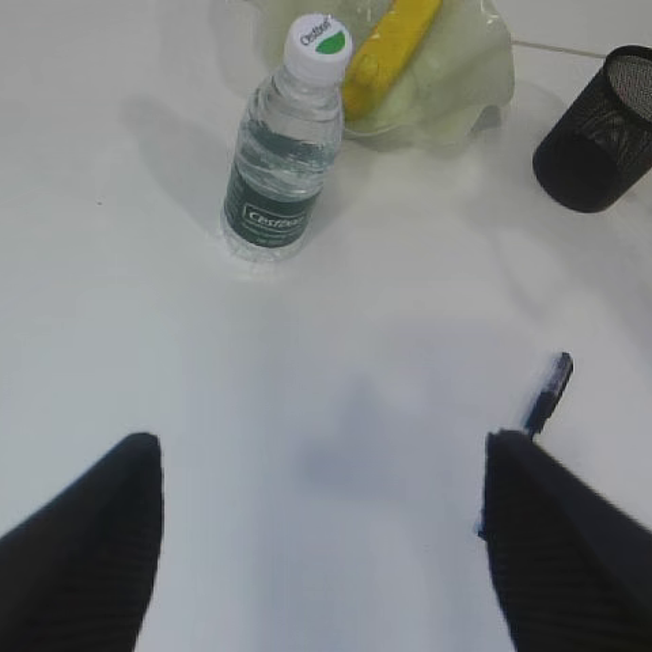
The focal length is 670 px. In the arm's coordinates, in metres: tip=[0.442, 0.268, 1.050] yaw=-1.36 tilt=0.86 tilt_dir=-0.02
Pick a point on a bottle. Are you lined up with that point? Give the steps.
Bottle: pixel (290, 136)
Where the gripper would land if it went straight down: (185, 583)
Error right in the image ≈ 0.024 m
Error up in the image ≈ 0.214 m
Image right, in the arm's axes = (cos(yaw), sin(yaw)) = (cos(-1.36), sin(-1.36)) = (0.209, -0.978)
Image up, in the arm's axes = (-sin(yaw), cos(yaw)) = (0.978, 0.209)
Move = error right × image right + error up × image up = 0.024 × (0.209, -0.978) + 0.214 × (0.978, 0.209) = (0.214, 0.021) m
Target = tip + move = (0.442, 0.268) + (0.214, 0.021) = (0.656, 0.289) m
Distance to move = √(0.214² + 0.021²) = 0.215 m
Lined up (within 0.02 m)? 0.215 ≥ 0.02, so no
